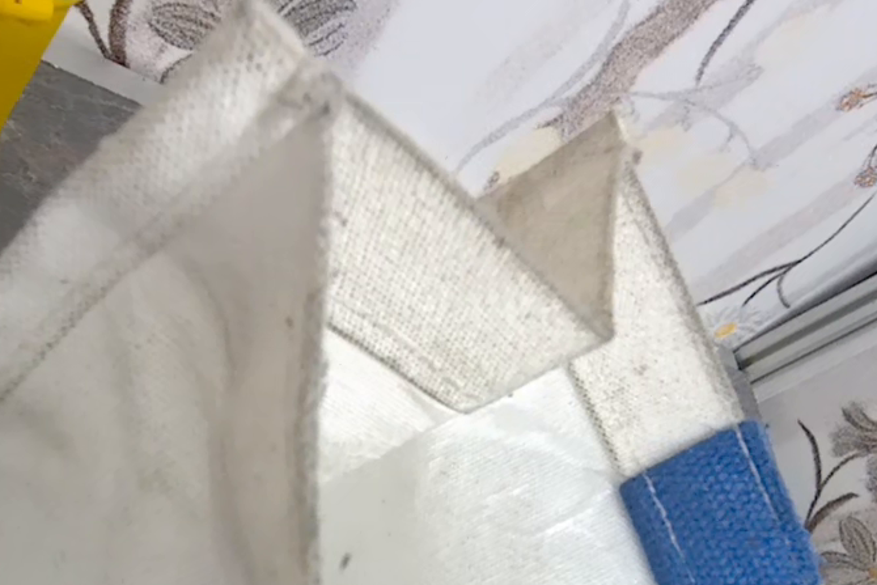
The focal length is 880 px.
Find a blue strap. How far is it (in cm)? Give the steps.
Pixel: (716, 521)
Edges: (651, 568), (792, 506)
Size in the image = sqrt((792 - 651)^2 + (568 - 506)^2) = 154 px
Actual size ≈ 3.5 cm
Distance from the camera = focal length * actual size / size in the image = 880 * 3.5 / 154 = 20.0 cm
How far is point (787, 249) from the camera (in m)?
0.741
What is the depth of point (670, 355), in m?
0.204
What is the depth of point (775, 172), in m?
0.659
